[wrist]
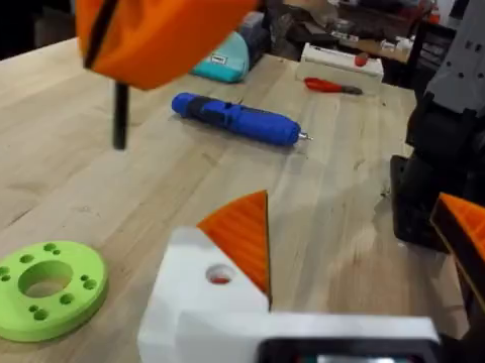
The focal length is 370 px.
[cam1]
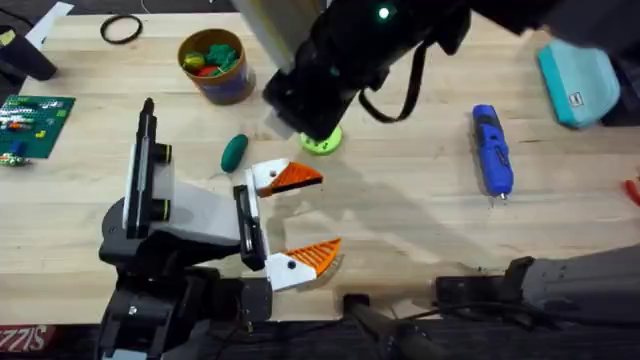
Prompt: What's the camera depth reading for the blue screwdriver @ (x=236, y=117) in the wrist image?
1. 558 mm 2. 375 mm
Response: 1

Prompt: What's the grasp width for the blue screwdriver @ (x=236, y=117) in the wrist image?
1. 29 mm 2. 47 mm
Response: 2

